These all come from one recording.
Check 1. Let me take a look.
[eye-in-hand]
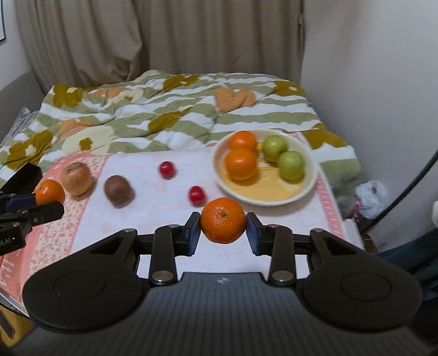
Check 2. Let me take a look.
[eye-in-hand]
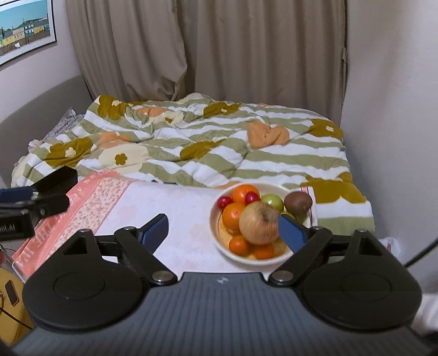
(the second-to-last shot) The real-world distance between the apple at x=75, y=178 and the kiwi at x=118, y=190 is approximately 0.10 meters.
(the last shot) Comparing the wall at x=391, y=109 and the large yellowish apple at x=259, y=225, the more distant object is the wall.
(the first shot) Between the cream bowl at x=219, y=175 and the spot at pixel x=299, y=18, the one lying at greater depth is the spot at pixel x=299, y=18.
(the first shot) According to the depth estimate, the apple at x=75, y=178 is 0.32 meters from the camera.
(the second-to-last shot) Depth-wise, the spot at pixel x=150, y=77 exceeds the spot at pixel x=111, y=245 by 1.11 meters.
